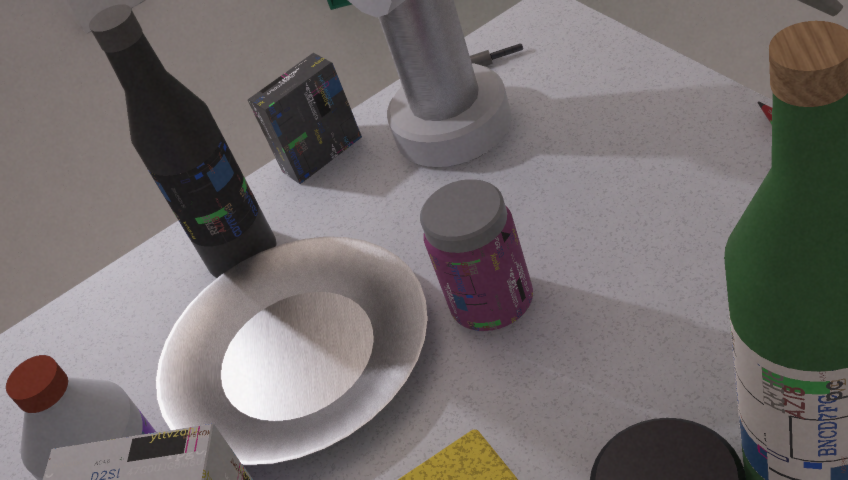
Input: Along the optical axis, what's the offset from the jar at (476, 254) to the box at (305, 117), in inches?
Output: 7.7
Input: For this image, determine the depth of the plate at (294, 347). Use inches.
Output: 30.1
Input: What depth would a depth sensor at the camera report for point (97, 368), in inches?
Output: 31.8
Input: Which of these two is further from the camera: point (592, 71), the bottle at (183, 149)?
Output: point (592, 71)
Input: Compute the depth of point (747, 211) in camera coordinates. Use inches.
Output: 18.2
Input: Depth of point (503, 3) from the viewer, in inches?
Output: 88.0
